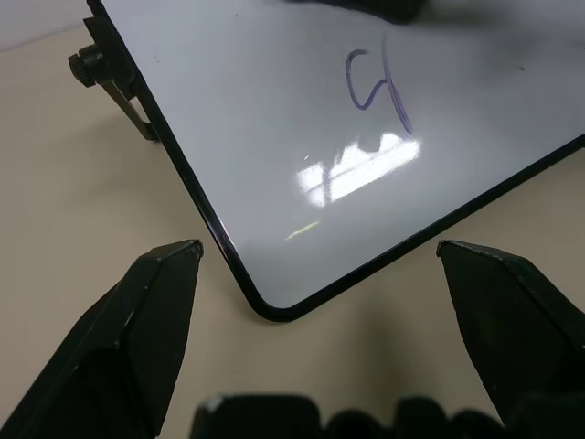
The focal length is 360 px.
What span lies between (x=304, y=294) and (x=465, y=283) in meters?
0.06

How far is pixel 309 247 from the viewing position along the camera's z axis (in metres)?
0.13

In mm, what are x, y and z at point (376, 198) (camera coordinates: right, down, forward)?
(32, -9, 138)

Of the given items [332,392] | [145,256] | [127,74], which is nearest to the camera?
[145,256]

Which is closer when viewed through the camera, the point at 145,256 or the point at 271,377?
the point at 145,256

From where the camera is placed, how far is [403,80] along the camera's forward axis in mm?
150

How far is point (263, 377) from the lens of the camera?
0.12m

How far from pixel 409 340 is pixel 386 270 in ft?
0.10

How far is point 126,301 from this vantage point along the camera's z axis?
66 millimetres

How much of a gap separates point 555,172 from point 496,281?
11.2 cm

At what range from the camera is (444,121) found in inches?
5.83

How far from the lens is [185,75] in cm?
13.7

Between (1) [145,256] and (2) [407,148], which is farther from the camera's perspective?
(2) [407,148]

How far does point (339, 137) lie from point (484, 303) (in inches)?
3.27

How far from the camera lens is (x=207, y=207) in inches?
5.20

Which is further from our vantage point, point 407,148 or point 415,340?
point 407,148

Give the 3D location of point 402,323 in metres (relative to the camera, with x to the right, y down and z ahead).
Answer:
(0.038, 0.035, 0.124)

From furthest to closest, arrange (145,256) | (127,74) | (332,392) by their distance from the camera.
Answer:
(127,74) > (332,392) > (145,256)

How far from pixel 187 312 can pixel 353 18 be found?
0.445ft

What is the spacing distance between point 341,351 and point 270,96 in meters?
0.10

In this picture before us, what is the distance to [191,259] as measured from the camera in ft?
0.32

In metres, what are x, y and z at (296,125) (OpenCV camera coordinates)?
(0.002, -0.037, 0.140)

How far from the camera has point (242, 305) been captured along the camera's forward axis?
0.465 ft
